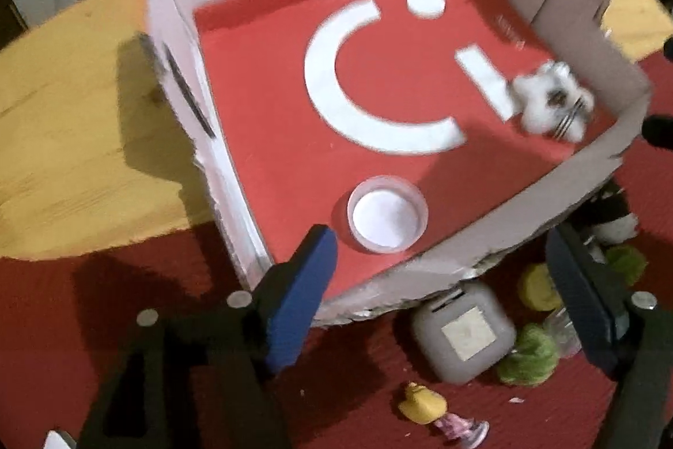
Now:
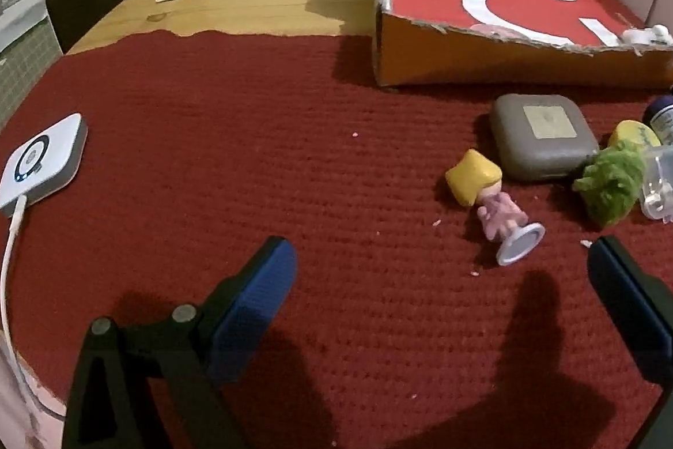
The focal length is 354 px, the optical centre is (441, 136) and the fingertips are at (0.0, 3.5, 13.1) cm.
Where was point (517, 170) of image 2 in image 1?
[452, 382]
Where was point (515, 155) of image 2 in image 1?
[450, 379]
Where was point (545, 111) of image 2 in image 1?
[463, 325]
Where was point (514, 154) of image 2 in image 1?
[448, 379]
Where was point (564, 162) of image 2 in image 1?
[490, 360]
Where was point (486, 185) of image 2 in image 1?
[437, 419]
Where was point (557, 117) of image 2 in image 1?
[474, 326]
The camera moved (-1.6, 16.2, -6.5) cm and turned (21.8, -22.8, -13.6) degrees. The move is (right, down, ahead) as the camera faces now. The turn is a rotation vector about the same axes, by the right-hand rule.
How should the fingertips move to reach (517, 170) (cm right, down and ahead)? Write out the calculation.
Match in image 1: (452, 382)
Lens distortion: too large to triangulate
Depth ≈ 15.3 cm
Right of the camera = (x − centre x) × depth / focal length = (517 − 441) × 15.3 / 354 = 3.3 cm
Down from the camera = (y − centre y) × depth / focal length = (170 − 136) × 15.3 / 354 = 1.5 cm
Offset = (right, down, depth) − fingertips = (3.3, 1.5, 15.3) − (0.0, 3.5, 13.1) = (3.3, -2.0, 2.2) cm
Would closing now pinch that exact spot? no
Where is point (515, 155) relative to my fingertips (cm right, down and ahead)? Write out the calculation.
Match in image 1: (450, 379)
Lens distortion: too large to triangulate
Depth ≈ 15.2 cm
Right of the camera = (x − centre x) × depth / focal length = (515 − 441) × 15.2 / 354 = 3.2 cm
Down from the camera = (y − centre y) × depth / focal length = (155 − 136) × 15.2 / 354 = 0.8 cm
Offset = (right, down, depth) − fingertips = (3.2, 0.8, 15.2) − (0.0, 3.5, 13.1) = (3.2, -2.7, 2.1) cm
Would closing now pinch that exact spot? no
